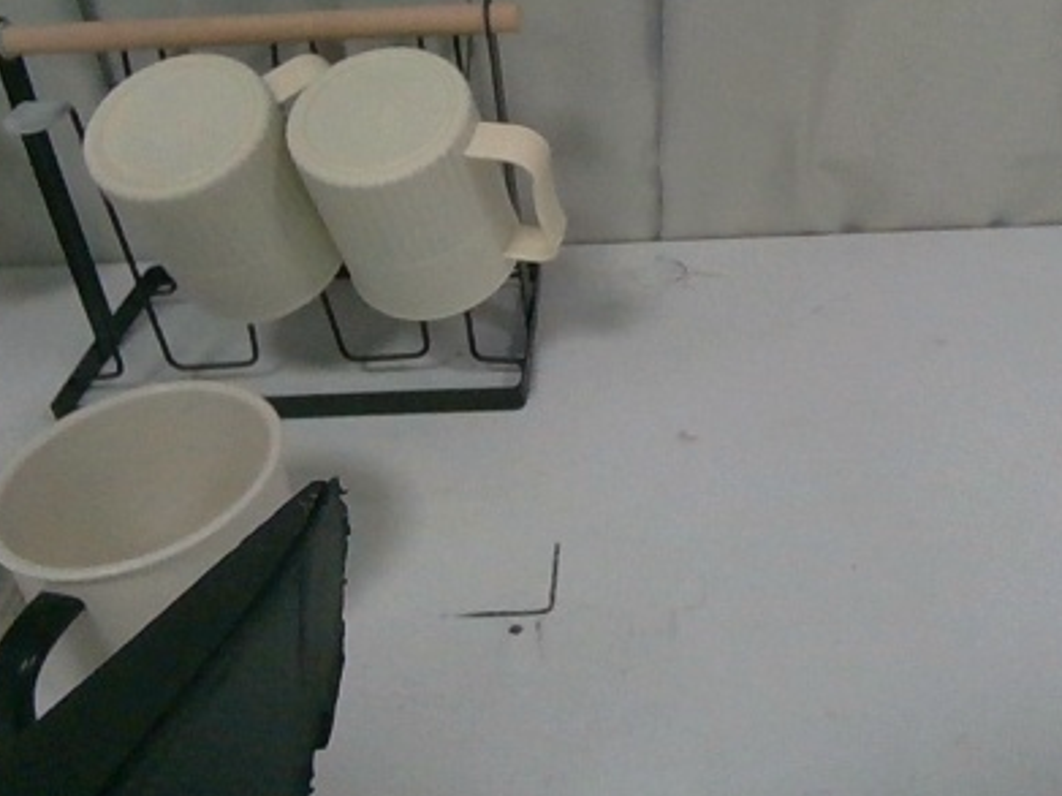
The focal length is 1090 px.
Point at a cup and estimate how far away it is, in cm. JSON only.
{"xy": [126, 517], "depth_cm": 40.4}
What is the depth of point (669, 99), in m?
0.582
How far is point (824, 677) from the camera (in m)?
0.386
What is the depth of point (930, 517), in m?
0.453
